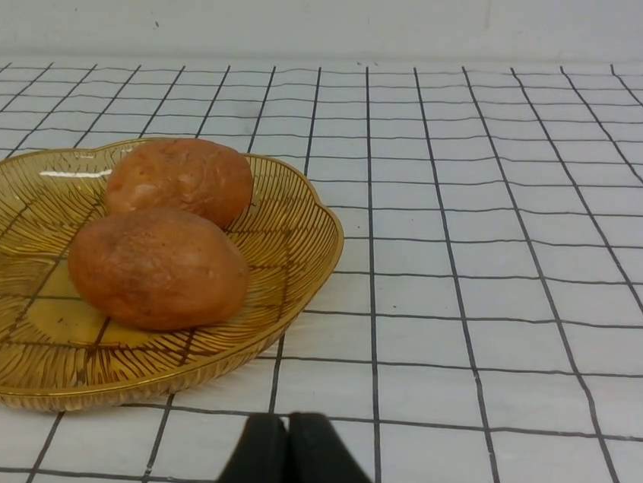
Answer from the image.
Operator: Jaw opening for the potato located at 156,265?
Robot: roughly 6.1 cm
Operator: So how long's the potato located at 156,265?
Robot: roughly 9.0 cm
